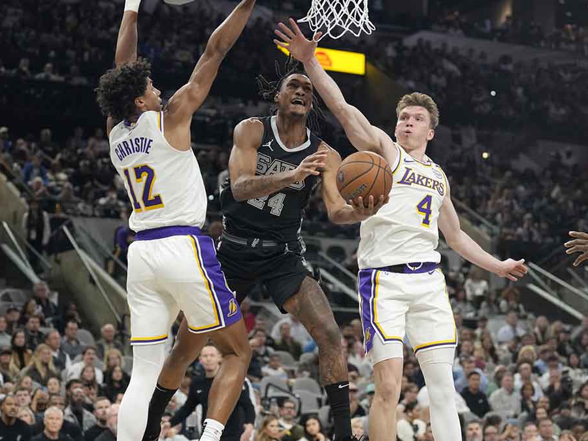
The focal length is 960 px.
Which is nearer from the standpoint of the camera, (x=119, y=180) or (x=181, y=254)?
(x=181, y=254)

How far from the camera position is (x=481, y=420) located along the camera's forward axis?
13265mm

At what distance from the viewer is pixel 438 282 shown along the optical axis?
21.9 feet

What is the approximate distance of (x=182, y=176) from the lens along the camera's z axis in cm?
575

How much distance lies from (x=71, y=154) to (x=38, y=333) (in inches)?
325

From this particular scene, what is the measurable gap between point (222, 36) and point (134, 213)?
48.1 inches

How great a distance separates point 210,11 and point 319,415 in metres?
19.0

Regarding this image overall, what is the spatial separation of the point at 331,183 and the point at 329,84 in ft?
2.38

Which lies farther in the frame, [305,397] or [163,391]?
[305,397]

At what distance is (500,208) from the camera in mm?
24672

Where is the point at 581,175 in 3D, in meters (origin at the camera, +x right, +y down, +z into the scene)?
(8.68, -1.36, 29.10)

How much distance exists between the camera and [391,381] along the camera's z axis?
630cm

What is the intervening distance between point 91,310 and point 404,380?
214 inches

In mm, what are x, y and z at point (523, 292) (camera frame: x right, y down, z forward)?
(4718, 1477, 19754)

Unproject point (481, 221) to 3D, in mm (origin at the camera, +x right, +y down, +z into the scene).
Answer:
(4420, 31, 22608)

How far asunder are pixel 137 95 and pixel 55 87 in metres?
18.0

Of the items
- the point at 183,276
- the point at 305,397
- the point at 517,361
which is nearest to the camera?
the point at 183,276

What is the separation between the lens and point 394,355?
6.41 meters

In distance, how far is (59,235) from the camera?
662 inches

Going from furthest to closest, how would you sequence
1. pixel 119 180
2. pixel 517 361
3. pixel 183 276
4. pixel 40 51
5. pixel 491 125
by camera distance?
1. pixel 491 125
2. pixel 40 51
3. pixel 119 180
4. pixel 517 361
5. pixel 183 276

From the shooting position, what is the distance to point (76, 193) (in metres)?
19.3

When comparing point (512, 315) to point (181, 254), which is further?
point (512, 315)

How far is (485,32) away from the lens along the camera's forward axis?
106 ft
